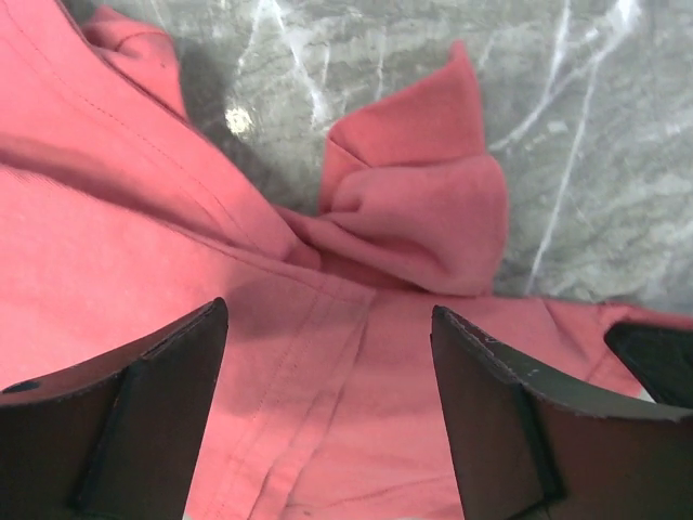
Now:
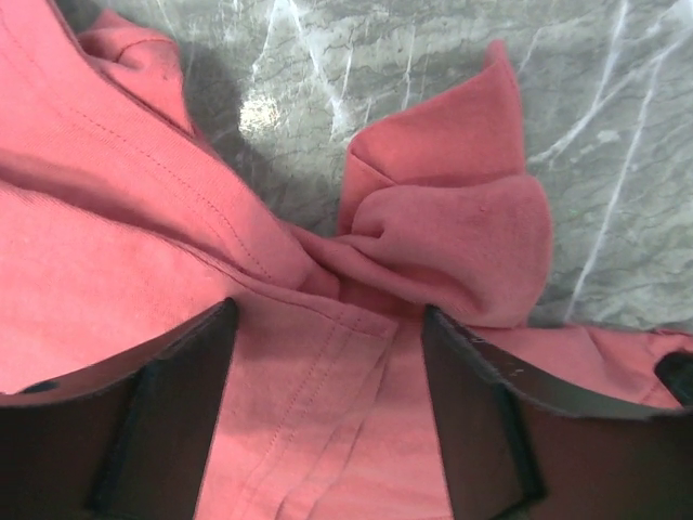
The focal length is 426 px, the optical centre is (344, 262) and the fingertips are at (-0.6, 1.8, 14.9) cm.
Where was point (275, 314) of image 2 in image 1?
[262, 284]
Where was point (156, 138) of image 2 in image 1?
[153, 122]
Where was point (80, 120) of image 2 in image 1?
[82, 104]
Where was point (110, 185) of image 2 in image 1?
[106, 167]
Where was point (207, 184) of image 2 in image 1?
[199, 166]
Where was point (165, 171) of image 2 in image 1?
[159, 154]
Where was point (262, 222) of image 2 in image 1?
[251, 199]
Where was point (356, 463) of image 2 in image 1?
[338, 427]
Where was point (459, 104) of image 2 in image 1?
[426, 95]
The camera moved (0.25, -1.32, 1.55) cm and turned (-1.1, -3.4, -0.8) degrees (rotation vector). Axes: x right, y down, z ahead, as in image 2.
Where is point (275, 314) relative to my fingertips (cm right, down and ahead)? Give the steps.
Same point in image 1: (262, 284)
Lens distortion: small
Corrected for the turn = (262, 284) rotated by (1.1, 3.4, 0.8) degrees = (288, 275)
Disparity in y = 275 - 314 = -39 px
Pixels from centre = 275 - 262 = 13 px
Depth = (focal length * move down - pixels from centre * move ahead) / disparity = (426 * (-1.32) - 13 * 1.55) / (-39) = (-562.32 - 20.15) / (-39) = -582.47 / (-39) = 14.9 cm
Right of the camera = (x - centre x) * depth / focal length = (275 - 344) * 14.9 / 426 = -2.4 cm
Down from the camera = (y - centre y) * depth / focal length = (314 - 262) * 14.9 / 426 = 1.8 cm
From the fingertips = (right, down, depth) - fingertips = (-2.4, 1.8, 14.9) - (-0.6, 1.8, 14.9) = (-1.8, 0.0, 0.0) cm
Between the fingers? yes
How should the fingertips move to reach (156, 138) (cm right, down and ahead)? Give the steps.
Same point in image 1: (153, 122)
Lens distortion: small
Corrected for the turn = (153, 122) rotated by (1.1, 3.4, 0.8) degrees = (183, 114)
Disparity in x = 183 - 156 = 27 px
Pixels from centre = 183 - 344 = -161 px
Depth = (focal length * move right - pixels from centre * move ahead) / disparity = (426 * 0.25 - (-161) * 1.55) / 27 = (106.5 - (-249.55)) / 27 = 356.05 / 27 = 13.2 cm
Right of the camera = (x - centre x) * depth / focal length = (156 - 344) * 13.2 / 426 = -5.8 cm
Down from the camera = (y - centre y) * depth / focal length = (138 - 262) * 13.2 / 426 = -3.8 cm
From the fingertips = (right, down, depth) - fingertips = (-5.8, -3.8, 13.2) - (-0.6, 1.8, 14.9) = (-5.2, -5.6, -1.7) cm
Between the fingers? no
